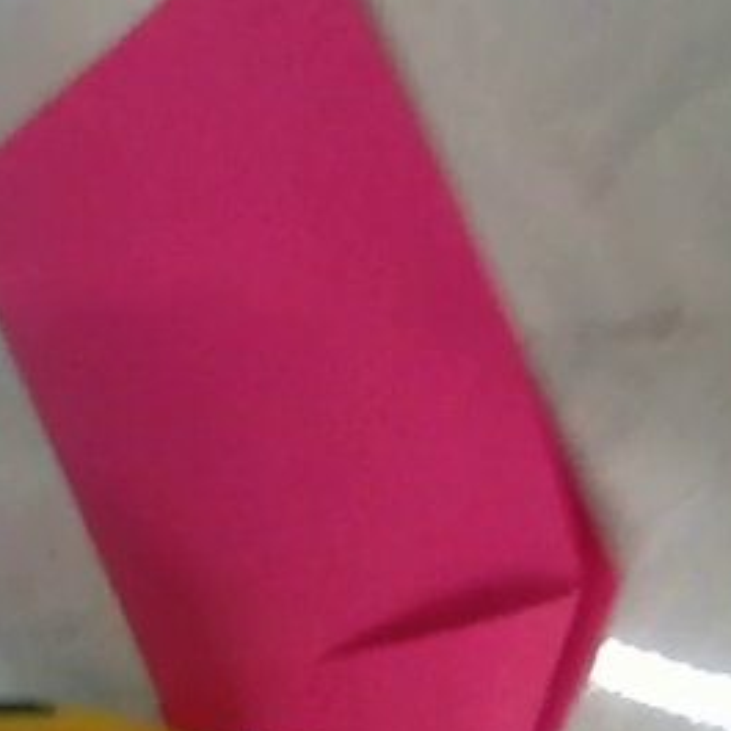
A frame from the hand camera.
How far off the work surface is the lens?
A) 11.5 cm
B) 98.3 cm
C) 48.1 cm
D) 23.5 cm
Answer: A
